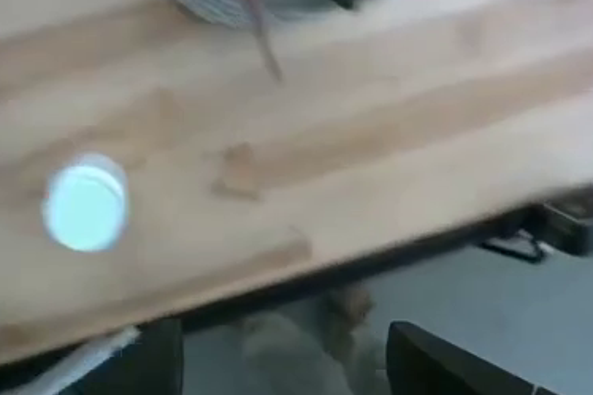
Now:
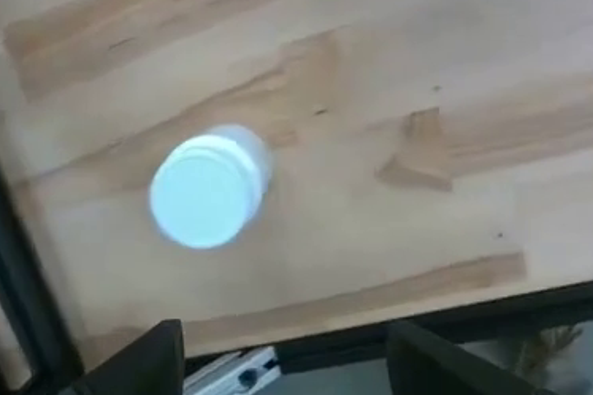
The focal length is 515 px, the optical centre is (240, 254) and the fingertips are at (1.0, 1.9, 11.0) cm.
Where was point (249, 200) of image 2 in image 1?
[119, 215]
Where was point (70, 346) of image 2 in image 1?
out of view
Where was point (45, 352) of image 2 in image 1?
out of view
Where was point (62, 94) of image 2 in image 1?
out of view
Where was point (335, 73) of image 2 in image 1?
[174, 117]
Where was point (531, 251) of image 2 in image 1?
[316, 239]
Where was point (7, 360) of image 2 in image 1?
out of view
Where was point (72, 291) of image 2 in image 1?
out of view
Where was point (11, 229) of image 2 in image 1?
out of view
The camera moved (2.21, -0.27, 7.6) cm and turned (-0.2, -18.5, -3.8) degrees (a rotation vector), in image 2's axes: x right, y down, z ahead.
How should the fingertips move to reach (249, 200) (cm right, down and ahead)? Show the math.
In image 1: (119, 215)
Lens distortion: small
Corrected for the turn = (119, 215) rotated by (0.2, 18.5, 3.8) degrees = (290, 212)
Parallax in x = 290 - 249 = 41 px
Pixels from centre = 290 - 240 = 50 px
Depth = (focal length × move right - pixels from centre × move ahead) / parallax = (515 × 2.21 - 50 × 7.6) / 41 = (1138.15 - 380) / 41 = 758.15 / 41 = 18.5 cm
Right of the camera = (x - centre x) × depth / focal length = (249 - 240) × 18.5 / 515 = 0.3 cm
Down from the camera = (y - centre y) × depth / focal length = (200 - 254) × 18.5 / 515 = -1.9 cm
Offset = (right, down, depth) - fingertips = (0.3, -1.9, 18.5) - (1.0, 1.9, 11.0) = (-0.7, -3.8, 7.5) cm
Would closing now pinch that exact spot? no
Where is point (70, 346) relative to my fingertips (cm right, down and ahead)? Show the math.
In image 1: out of view, so can't triangulate
Depth by eye ≈ 27.8 cm
Right of the camera = (x - centre x) × depth / focal length = (70 - 240) × 27.8 / 515 = -9.2 cm
Down from the camera = (y - centre y) × depth / focal length = (346 - 254) × 27.8 / 515 = 5.0 cm
Offset = (right, down, depth) - fingertips = (-9.2, 5.0, 27.8) - (1.0, 1.9, 11.0) = (-10.2, 3.1, 16.8) cm
Would closing now pinch that exact spot? no
